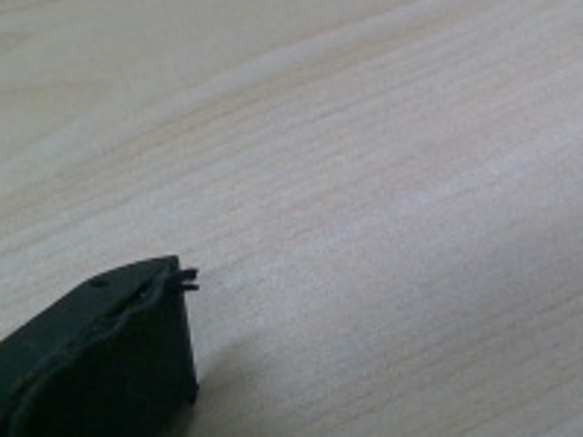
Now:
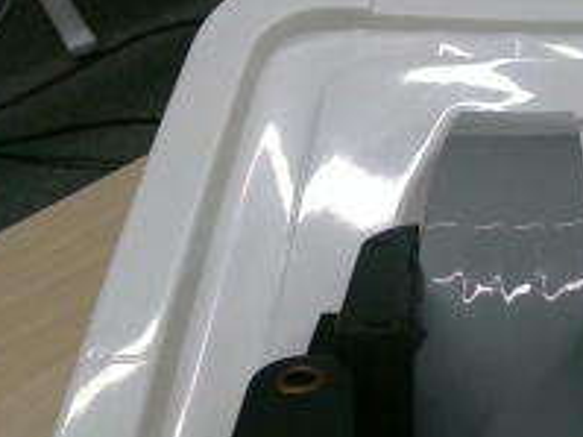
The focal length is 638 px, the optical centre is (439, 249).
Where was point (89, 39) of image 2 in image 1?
out of view
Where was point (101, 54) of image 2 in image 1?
out of view
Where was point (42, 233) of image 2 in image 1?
out of view
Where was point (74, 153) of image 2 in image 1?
out of view
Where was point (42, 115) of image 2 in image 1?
out of view
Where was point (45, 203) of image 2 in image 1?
out of view
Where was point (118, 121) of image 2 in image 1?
out of view
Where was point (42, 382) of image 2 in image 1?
out of view
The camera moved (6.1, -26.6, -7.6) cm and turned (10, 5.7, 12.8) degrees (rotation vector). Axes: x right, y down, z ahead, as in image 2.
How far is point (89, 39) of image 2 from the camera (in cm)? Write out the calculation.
In image 1: out of view, so can't triangulate
Depth by eye: about 158.4 cm
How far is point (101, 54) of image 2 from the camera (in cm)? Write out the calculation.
In image 1: out of view, so can't triangulate
Depth by eye: about 160.8 cm
